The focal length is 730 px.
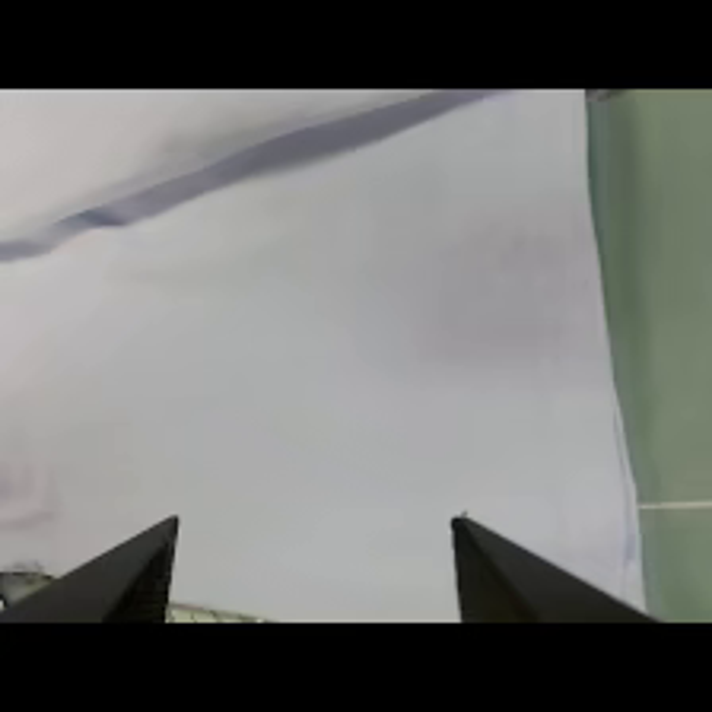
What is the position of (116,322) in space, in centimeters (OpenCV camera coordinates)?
(-8.9, -3.4, 33.7)

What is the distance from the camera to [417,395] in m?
0.252

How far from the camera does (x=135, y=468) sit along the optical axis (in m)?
0.356

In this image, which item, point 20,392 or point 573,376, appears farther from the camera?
point 20,392

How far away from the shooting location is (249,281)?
0.932 ft

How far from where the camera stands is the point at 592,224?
20.4 cm

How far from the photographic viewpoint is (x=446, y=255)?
23.3 cm

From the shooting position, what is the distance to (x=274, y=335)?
28.3 cm

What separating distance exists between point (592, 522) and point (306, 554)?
0.392 ft

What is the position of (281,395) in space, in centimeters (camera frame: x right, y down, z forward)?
(-1.1, 0.0, 28.9)

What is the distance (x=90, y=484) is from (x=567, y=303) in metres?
0.265

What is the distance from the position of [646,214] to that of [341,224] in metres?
0.099

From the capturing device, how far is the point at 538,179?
0.210m

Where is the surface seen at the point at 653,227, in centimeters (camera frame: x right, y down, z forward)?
(9.2, -4.5, 19.5)

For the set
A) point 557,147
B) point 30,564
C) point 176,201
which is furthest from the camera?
point 30,564

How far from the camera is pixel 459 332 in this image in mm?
237

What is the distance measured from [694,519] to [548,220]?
9.5cm

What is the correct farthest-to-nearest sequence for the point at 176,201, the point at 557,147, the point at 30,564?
the point at 30,564, the point at 176,201, the point at 557,147

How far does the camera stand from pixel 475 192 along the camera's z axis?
0.728 feet

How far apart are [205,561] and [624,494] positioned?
0.194 meters

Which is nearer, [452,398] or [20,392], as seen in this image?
[452,398]

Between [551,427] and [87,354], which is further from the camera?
[87,354]

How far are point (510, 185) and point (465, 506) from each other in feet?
0.350
